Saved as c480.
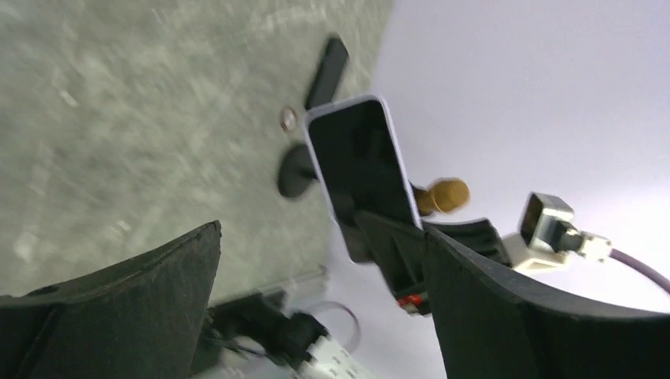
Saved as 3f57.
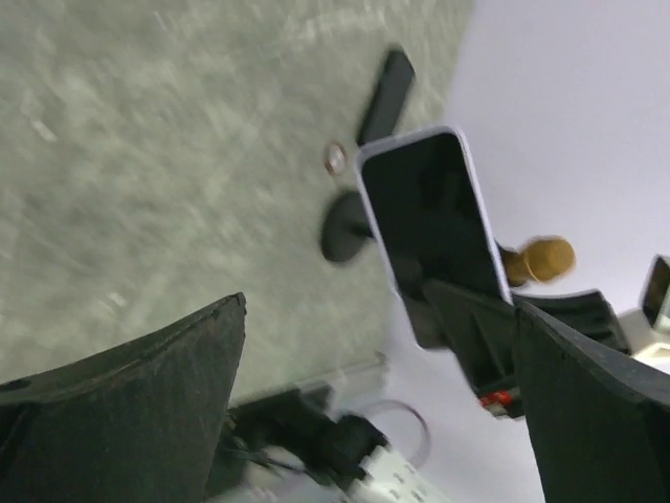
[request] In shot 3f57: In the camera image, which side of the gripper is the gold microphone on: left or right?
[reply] right
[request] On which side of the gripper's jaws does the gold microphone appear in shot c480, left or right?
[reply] right
